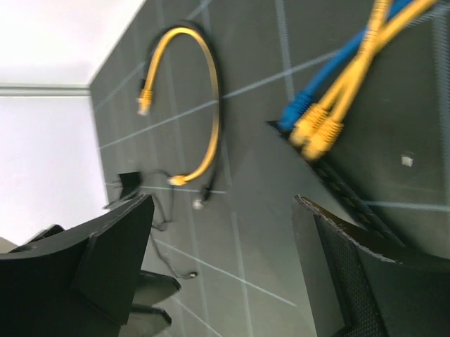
On a centred gripper, which side is a bumper pad against the yellow plug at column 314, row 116 least needed, right or left?
(a) left
(b) right
(a)
For someone behind the camera facing the same way, is the yellow plug on their left-hand side?
(a) yes
(b) no
(b)
